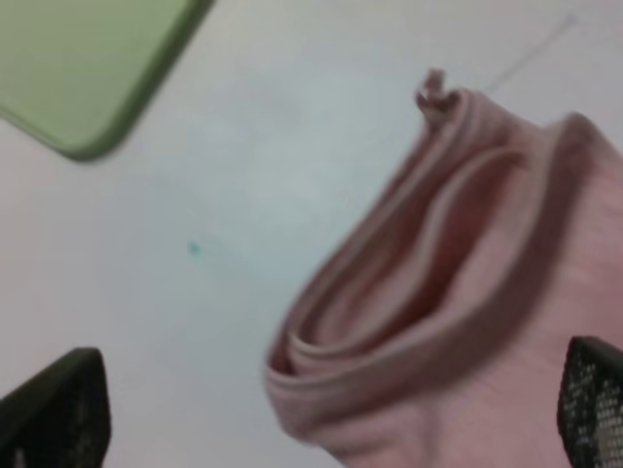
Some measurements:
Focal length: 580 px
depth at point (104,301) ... 376 mm.
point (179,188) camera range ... 381 mm.
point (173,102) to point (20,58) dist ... 148 mm.
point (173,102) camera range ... 399 mm.
